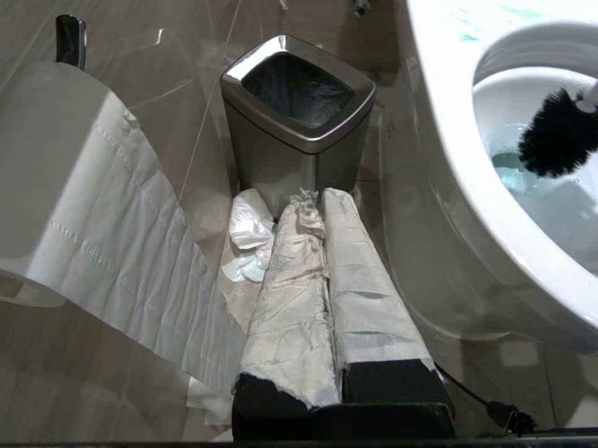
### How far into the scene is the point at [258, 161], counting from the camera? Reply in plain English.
The z-distance from the camera to the point at [258, 161] is 75.7 centimeters.

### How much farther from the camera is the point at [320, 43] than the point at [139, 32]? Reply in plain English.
Relative to the point at [139, 32], the point at [320, 43] is further back by 64.8 centimeters.

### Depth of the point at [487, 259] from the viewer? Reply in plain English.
In camera coordinates, the point at [487, 259] has a depth of 40.1 centimeters.

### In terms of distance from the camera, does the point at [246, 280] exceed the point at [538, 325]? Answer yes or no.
yes

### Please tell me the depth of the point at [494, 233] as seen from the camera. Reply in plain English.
The depth of the point at [494, 233] is 38.2 centimeters.

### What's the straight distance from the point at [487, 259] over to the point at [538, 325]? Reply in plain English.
The vector from the point at [487, 259] to the point at [538, 325] has a length of 8.1 centimeters.

